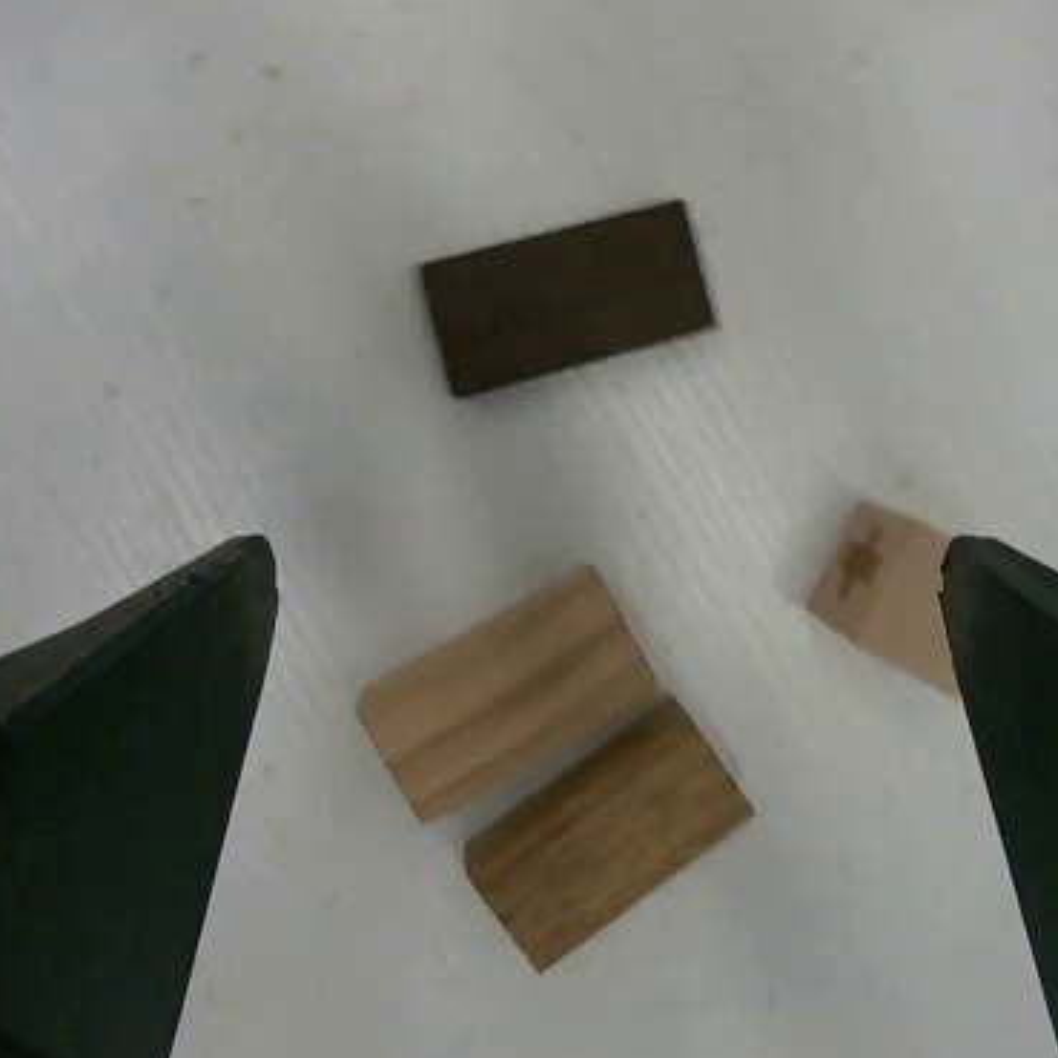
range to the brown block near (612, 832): 24.4 cm
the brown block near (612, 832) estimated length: 5.8 cm
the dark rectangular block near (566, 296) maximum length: 5.9 cm
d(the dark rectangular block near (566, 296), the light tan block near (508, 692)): 8.5 cm
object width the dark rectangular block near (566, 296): 2.8 cm
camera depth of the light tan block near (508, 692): 23.9 cm
